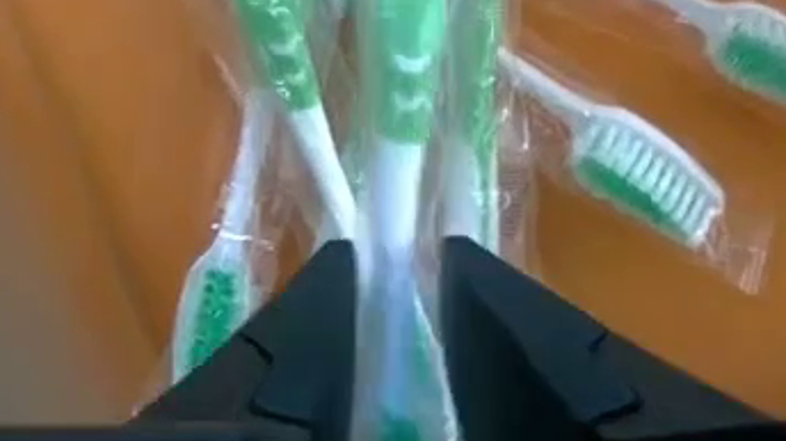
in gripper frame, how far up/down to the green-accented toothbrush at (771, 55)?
2.0 cm up
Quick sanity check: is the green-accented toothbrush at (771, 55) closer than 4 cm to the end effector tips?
no
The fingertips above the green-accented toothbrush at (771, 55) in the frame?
no
